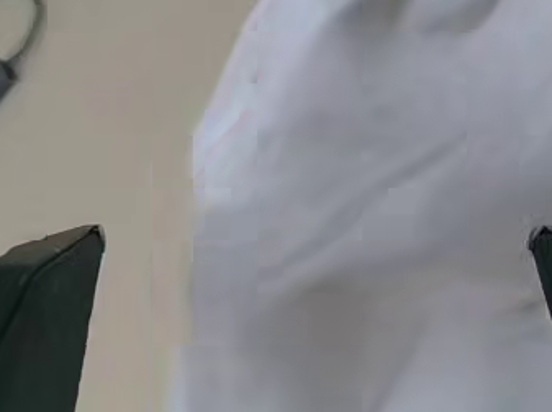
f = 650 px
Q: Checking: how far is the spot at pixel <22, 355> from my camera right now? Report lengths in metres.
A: 0.070 m
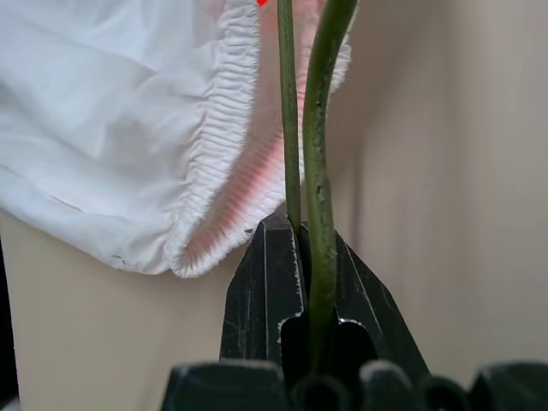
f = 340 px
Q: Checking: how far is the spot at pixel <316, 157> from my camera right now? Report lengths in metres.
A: 0.064 m
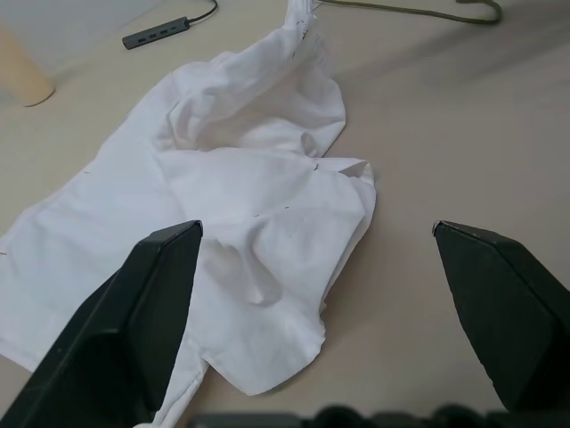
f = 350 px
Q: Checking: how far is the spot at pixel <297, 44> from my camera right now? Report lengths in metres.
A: 0.259 m
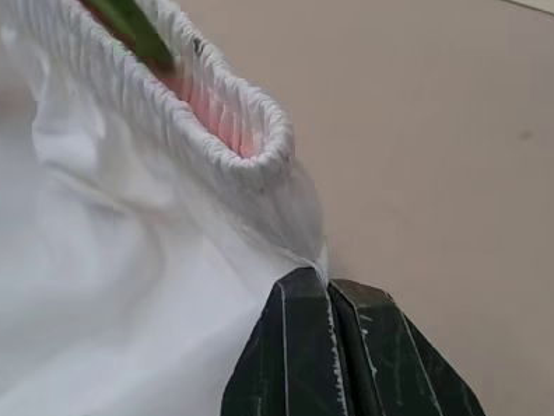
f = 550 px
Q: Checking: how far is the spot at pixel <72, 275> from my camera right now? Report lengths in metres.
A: 0.168 m
